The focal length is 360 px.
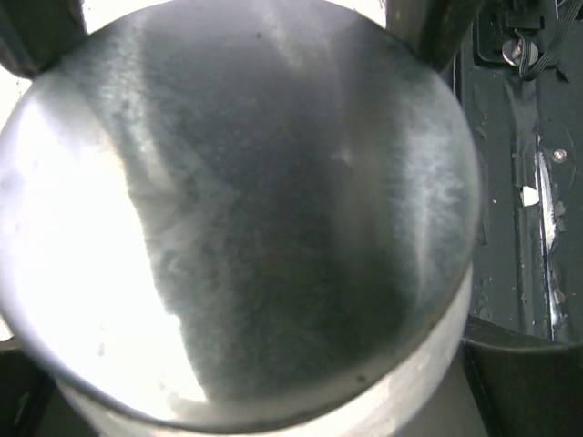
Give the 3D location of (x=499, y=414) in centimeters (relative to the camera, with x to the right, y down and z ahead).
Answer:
(3.3, 3.1, 5.7)

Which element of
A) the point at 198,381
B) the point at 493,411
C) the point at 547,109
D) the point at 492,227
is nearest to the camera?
the point at 198,381

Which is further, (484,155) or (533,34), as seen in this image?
(533,34)

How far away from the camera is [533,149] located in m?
0.289

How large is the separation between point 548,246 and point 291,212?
301mm

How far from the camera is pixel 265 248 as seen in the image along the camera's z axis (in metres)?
0.035

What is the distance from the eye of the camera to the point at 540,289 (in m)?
0.260

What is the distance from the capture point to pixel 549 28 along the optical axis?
315 mm

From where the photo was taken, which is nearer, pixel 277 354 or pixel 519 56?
pixel 277 354

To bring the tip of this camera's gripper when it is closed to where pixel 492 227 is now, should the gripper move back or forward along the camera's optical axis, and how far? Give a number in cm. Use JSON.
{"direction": "forward", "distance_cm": 12.6}

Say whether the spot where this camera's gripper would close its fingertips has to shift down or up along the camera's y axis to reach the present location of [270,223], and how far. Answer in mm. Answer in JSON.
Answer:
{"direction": "up", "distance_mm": 19}

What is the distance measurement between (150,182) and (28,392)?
0.153 feet

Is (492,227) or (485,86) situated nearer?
(492,227)

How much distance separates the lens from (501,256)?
269mm

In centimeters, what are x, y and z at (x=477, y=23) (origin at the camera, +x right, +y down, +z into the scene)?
(16.6, -18.1, 31.9)

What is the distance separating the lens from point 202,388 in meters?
0.032

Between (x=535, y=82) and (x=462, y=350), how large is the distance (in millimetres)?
332

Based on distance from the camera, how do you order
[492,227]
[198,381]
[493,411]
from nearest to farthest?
[198,381]
[493,411]
[492,227]

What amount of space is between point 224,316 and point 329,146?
20mm

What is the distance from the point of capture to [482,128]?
29.7 centimetres

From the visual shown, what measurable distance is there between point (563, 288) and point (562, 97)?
16.2cm

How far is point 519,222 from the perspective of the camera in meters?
0.275

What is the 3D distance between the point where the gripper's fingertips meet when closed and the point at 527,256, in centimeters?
21.8

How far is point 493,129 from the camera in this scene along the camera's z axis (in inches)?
11.69

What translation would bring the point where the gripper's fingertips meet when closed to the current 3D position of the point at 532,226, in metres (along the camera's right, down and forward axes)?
(0.191, -0.016, 0.124)

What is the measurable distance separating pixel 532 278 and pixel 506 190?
0.070m

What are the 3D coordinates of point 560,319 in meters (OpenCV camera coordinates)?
(0.190, 0.069, 0.252)
